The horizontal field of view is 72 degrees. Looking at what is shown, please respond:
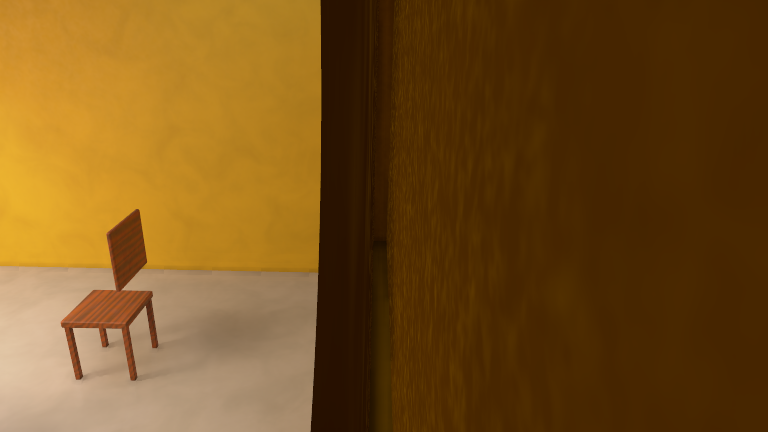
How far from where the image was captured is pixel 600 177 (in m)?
0.35

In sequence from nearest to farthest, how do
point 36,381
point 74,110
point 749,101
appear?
1. point 749,101
2. point 36,381
3. point 74,110

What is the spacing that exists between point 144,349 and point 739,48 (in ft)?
14.55

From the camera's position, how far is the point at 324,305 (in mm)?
23

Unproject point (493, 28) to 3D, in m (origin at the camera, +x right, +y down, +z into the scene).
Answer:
(0.141, -0.241, 0.679)

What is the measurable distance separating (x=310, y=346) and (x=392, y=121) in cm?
212.6

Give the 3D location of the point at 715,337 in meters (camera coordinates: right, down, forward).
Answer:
(0.143, 0.052, 0.227)

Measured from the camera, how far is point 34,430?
3.24 m

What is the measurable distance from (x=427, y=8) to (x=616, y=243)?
56.80 inches

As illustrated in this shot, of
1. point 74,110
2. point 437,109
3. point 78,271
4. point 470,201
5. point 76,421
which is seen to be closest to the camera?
point 470,201

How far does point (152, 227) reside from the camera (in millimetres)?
5097

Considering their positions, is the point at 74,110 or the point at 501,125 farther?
the point at 74,110

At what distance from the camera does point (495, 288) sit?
63.6 centimetres

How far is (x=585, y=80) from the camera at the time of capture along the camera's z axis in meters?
0.38

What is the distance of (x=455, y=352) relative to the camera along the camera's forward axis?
92.6 cm

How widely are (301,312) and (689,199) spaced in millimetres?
4505

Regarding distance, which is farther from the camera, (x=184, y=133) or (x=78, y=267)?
(x=78, y=267)

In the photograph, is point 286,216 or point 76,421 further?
point 286,216

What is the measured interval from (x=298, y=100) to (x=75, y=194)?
91.26 inches

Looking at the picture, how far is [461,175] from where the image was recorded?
90.5 centimetres

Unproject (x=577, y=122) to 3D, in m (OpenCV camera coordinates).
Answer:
(0.142, -0.069, 0.388)

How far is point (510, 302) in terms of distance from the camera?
56.5 centimetres

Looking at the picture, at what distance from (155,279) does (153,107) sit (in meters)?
1.62
